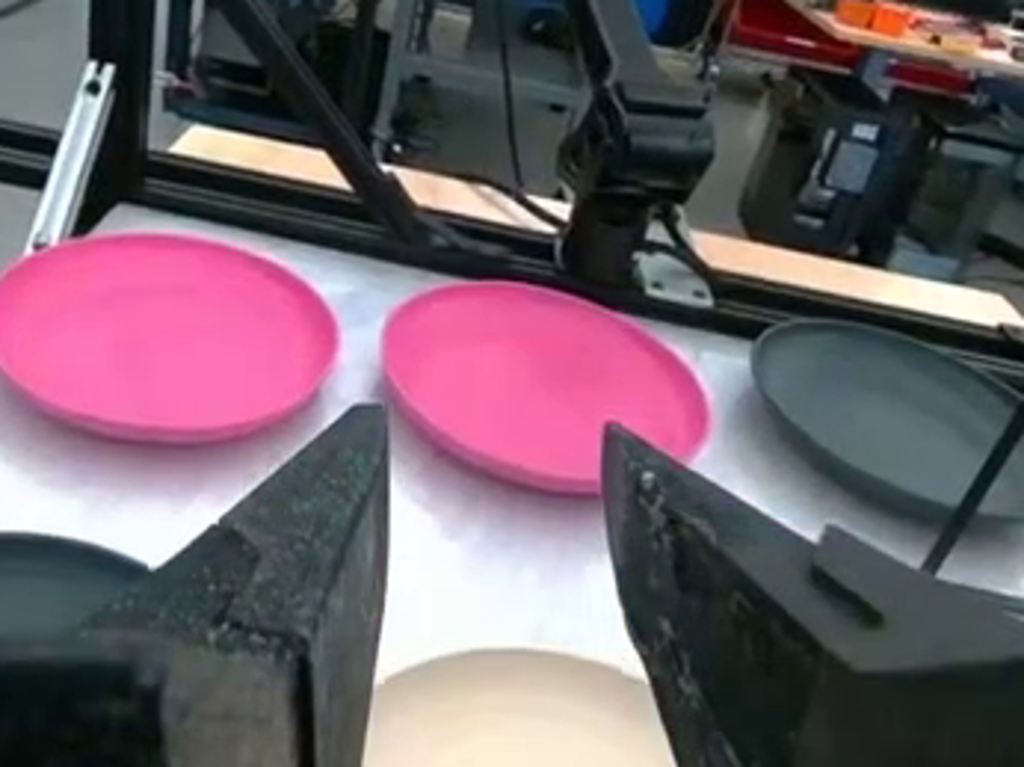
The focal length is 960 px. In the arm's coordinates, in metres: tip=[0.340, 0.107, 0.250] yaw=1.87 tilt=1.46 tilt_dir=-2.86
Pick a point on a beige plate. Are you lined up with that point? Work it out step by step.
Beige plate: pixel (513, 727)
Going straight down, the gripper lands: below the picture
Gap right in the picture: about 0.068 m
Gap up in the picture: about 0.155 m
Picture right, in the arm's axes = (cos(yaw), sin(yaw)) = (cos(1.87), sin(1.87)) = (-0.295, 0.956)
Picture up, in the arm's axes = (-sin(yaw), cos(yaw)) = (-0.956, -0.295)
Move = gap right * picture right + gap up * picture up = 0.068 * (-0.295, 0.956) + 0.155 * (-0.956, -0.295) = (-0.168, 0.019) m
Goal = tip + move = (0.340, 0.107) + (-0.168, 0.019) = (0.172, 0.126) m
Length of the move = sqrt((-0.168)^2 + 0.019^2) = 0.169 m
Lined up (within 0.02 m)? 0.169 >= 0.02, so no
